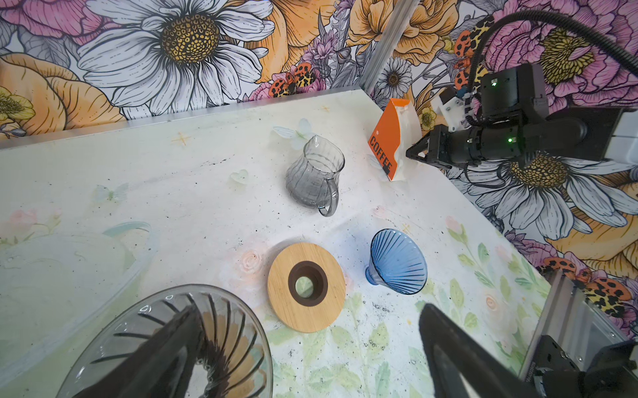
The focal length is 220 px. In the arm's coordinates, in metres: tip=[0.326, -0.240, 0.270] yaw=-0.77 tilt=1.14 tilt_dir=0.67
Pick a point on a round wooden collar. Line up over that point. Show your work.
Round wooden collar: at (306, 314)
Where the gripper would land: (255, 359)
Gap right in the picture ≈ 0.062 m
Gap up in the picture ≈ 0.047 m
Picture right, in the arm's axes = (cos(yaw), sin(yaw)) = (cos(-0.77), sin(-0.77)) = (0.718, -0.696)
Picture up, in the arm's axes = (-sin(yaw), cos(yaw)) = (0.696, 0.718)
Move = gap right × picture right + gap up × picture up = 0.062 × (0.718, -0.696) + 0.047 × (0.696, 0.718) = (0.077, -0.009) m
Goal = tip + move = (0.326, -0.240) + (0.077, -0.009) = (0.403, -0.249) m
Distance to move = √(0.077² + (-0.009)²) = 0.078 m
Lined up before the move (within 0.02 m)? 0.078 ≥ 0.02, so no
